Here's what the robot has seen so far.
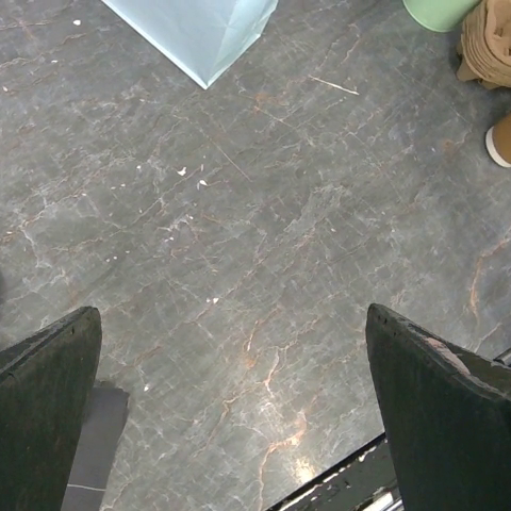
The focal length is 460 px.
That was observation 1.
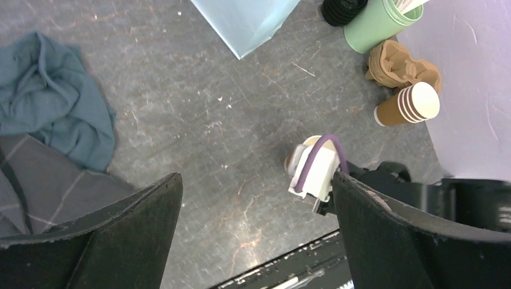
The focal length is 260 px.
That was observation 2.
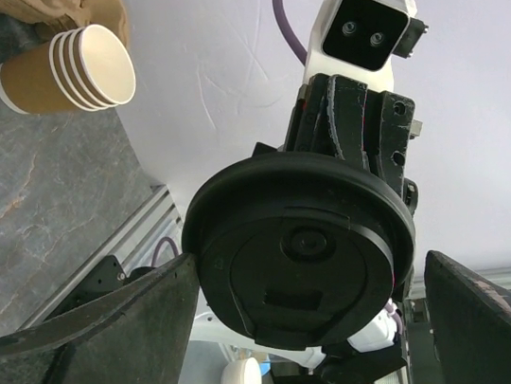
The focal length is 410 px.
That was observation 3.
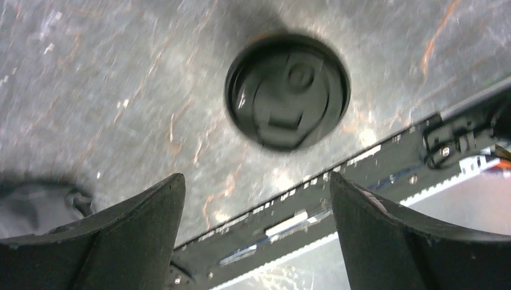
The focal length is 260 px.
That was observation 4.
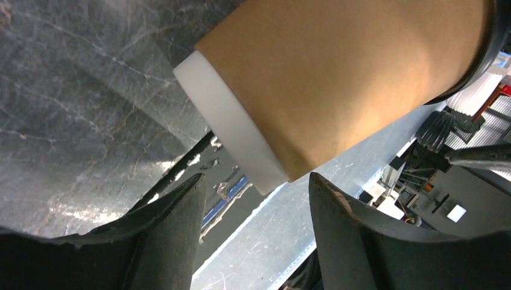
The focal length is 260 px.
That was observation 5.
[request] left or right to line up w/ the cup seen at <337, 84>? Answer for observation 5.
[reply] right
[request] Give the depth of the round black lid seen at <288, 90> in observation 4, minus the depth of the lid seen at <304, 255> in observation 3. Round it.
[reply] 3 centimeters
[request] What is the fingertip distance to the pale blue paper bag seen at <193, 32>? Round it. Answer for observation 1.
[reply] 40 centimeters
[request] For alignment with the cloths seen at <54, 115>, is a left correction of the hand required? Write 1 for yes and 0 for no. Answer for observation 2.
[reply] 1
